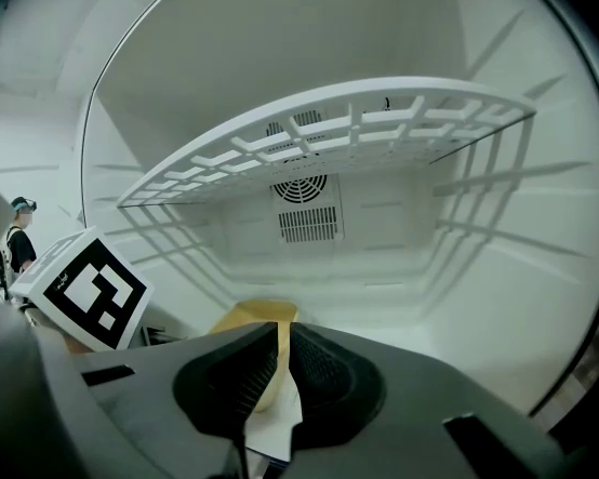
Prompt: which one closer to camera, pixel 374,205 or pixel 305,238?
Response: pixel 374,205

Prompt: Tell me the distance between pixel 263,275 and pixel 305,238. (in centimetres) A rough figure will do.
Response: 11 cm

Prompt: Say the depth of pixel 255,224. (in centimetres) A rough figure will do.
Response: 27 cm

Prompt: Depth to pixel 222,119, please. (in centimetres) A rough figure will do.
Response: 24 cm

Prompt: How far does pixel 328,308 lie from the point of view of this shot? (in centimetres) A rough figure will do.
Response: 27 cm

Prompt: Camera-to-pixel 263,275 range? (in centimetres) A rough figure will do.
Response: 29 cm

Prompt: Give me the range from the camera to pixel 322,148. (in centimetres) A rough figure will do.
Response: 12 cm

